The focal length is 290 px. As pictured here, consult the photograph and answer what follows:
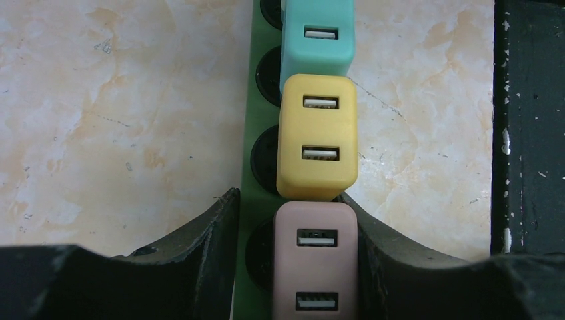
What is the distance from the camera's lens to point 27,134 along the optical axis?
0.172 meters

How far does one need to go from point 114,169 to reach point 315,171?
13.6 centimetres

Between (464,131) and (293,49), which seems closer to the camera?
(293,49)

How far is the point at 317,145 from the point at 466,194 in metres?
0.134

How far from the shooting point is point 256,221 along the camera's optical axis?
132 mm

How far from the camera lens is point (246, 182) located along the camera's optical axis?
0.137 m

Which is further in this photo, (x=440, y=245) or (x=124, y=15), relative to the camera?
(x=124, y=15)

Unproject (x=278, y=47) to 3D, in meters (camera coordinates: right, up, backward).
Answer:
(-0.004, 0.059, -0.151)

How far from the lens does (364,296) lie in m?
0.083

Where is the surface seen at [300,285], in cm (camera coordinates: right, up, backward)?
(0.4, -3.8, -8.6)

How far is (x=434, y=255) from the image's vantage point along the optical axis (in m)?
0.071

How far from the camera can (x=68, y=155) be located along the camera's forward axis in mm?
170

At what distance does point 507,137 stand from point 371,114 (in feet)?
0.299

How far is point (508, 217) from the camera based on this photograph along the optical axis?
17.2cm

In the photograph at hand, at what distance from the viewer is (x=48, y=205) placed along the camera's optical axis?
16.2 cm

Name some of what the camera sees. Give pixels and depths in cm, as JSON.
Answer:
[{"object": "pink plug", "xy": [314, 266], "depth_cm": 8.7}, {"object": "power strip", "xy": [258, 116], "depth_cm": 14.5}]

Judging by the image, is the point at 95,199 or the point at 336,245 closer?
the point at 336,245

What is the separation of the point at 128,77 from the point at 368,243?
182mm
